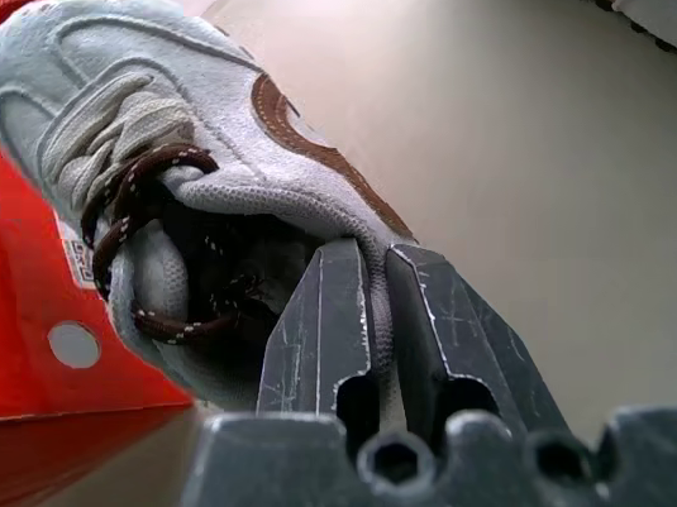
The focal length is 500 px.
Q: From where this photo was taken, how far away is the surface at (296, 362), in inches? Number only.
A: 2.6
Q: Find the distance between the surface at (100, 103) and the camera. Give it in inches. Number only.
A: 4.4
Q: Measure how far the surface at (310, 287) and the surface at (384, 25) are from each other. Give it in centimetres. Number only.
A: 15.7
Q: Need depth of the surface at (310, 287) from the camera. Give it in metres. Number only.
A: 0.080
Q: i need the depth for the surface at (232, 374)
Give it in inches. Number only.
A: 4.3
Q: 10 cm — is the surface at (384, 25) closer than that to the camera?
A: Nope.
